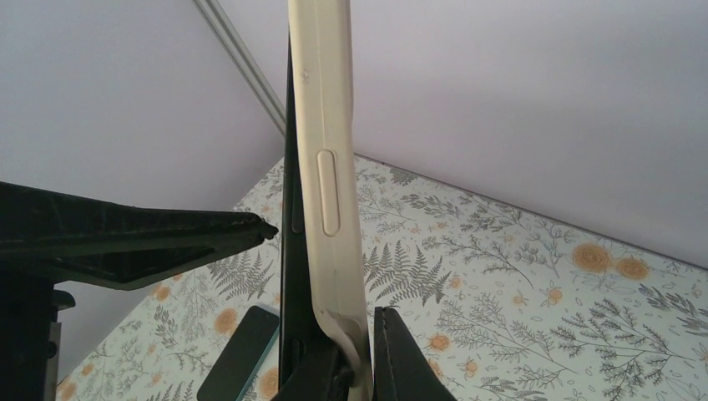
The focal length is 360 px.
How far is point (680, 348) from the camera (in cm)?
34.7
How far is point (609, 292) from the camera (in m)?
0.400
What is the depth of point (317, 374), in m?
0.063
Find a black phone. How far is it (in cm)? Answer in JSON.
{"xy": [230, 378], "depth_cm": 49.7}
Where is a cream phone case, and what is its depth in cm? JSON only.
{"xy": [321, 29], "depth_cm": 7.3}
